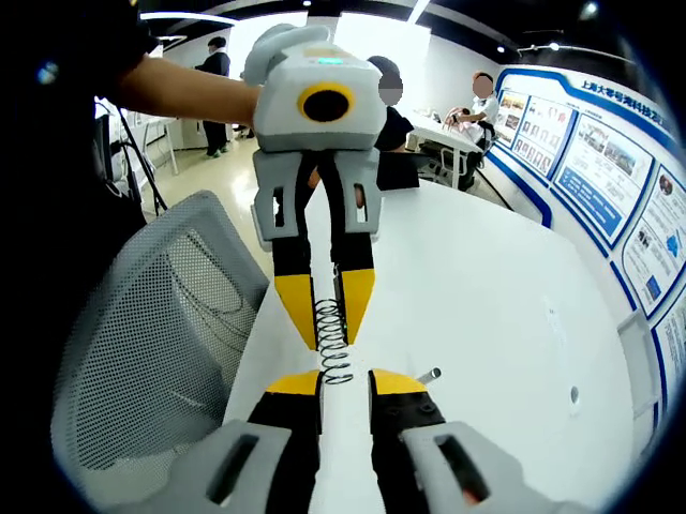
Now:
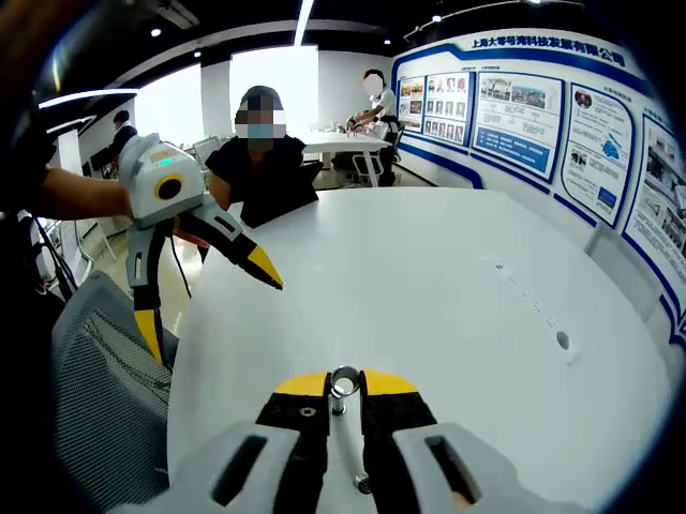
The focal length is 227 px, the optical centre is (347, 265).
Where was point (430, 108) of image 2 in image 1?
[525, 129]
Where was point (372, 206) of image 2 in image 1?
[464, 211]
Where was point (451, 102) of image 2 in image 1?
[547, 131]
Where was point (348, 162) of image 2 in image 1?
[436, 152]
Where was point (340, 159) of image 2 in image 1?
[429, 147]
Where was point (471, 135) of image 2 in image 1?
[556, 170]
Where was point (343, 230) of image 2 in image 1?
[438, 227]
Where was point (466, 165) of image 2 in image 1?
[543, 197]
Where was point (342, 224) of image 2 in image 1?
[438, 220]
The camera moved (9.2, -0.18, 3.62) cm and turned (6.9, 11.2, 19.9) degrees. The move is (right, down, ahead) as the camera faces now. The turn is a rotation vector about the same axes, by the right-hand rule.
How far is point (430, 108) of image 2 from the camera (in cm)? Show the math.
Match in image 1: (525, 129)
Lens distortion: too large to triangulate
Estimated depth ≈ 270.7 cm
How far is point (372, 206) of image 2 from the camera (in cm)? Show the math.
Match in image 1: (464, 211)
Lens distortion: too large to triangulate
Estimated depth ≈ 61.7 cm
